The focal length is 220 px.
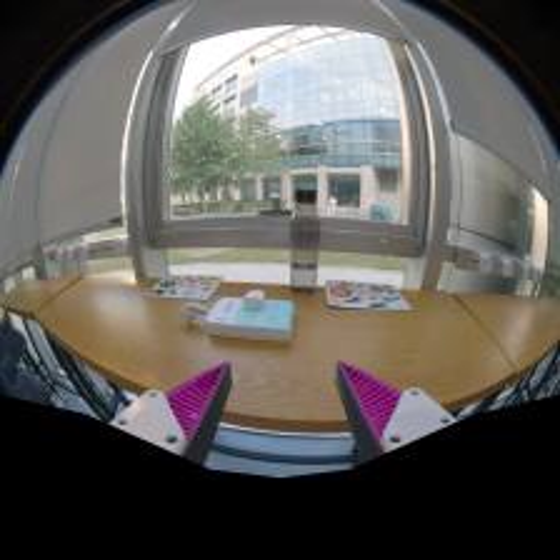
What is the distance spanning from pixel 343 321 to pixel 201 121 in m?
0.753

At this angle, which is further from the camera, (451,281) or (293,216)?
(451,281)

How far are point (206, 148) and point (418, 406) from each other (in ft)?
2.579

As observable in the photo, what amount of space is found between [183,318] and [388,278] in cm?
66.9

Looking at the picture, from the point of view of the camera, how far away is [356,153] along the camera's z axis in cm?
55.5

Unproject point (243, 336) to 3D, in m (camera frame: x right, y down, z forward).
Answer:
(-0.065, 0.100, 0.373)

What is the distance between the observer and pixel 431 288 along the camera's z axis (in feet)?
1.828

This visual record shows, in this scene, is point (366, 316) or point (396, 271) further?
point (396, 271)

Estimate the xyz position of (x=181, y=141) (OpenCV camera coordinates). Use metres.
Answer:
(-0.347, -0.483, 0.592)

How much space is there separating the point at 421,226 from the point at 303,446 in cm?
106.4

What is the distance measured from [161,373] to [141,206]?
57.4cm

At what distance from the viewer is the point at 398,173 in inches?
21.78

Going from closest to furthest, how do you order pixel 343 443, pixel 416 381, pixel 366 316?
pixel 416 381, pixel 366 316, pixel 343 443

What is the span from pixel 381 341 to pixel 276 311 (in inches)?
8.10

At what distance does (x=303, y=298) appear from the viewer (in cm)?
52.6

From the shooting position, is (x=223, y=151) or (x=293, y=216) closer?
(x=293, y=216)

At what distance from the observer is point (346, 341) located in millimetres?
368

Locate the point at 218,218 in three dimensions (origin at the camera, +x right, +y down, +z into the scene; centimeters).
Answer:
(-19.2, -18.9, 64.6)

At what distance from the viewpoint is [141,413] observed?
0.232 feet

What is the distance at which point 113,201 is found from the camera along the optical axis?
551mm

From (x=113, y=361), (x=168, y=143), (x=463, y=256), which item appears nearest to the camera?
(x=113, y=361)

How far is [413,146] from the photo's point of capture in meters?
0.467

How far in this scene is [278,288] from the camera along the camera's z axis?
575mm
